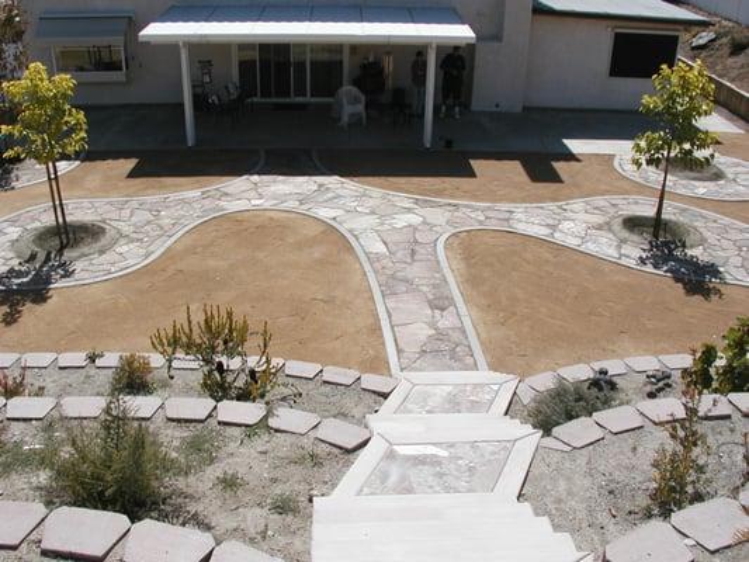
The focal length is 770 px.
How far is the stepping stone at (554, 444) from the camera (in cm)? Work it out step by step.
Endpoints: (540, 441), (572, 449)
True span: about 32.4 cm
Span in pixels = sqrt((572 - 540)^2 + (449 - 441)^2) = 33 px
Depth = focal length * true span / span in pixels = 770 * 32.4 / 33 = 756.0 cm
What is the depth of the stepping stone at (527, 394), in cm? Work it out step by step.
Endpoints: (518, 384), (534, 397)
True span: about 24.5 cm
Span in pixels = sqrt((534 - 518)^2 + (397 - 384)^2) = 21 px
Depth = focal length * true span / span in pixels = 770 * 24.5 / 21 = 898.3 cm
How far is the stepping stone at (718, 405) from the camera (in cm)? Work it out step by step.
Endpoints: (699, 409), (733, 409)
True span: about 35.1 cm
Span in pixels = 733 - 699 = 34 px
Depth = focal length * true span / span in pixels = 770 * 35.1 / 34 = 794.9 cm
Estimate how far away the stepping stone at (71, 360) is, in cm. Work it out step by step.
Endpoints: (57, 360), (88, 360)
True span: about 39.3 cm
Span in pixels = 88 - 57 = 31 px
Depth = focal length * true span / span in pixels = 770 * 39.3 / 31 = 976.2 cm
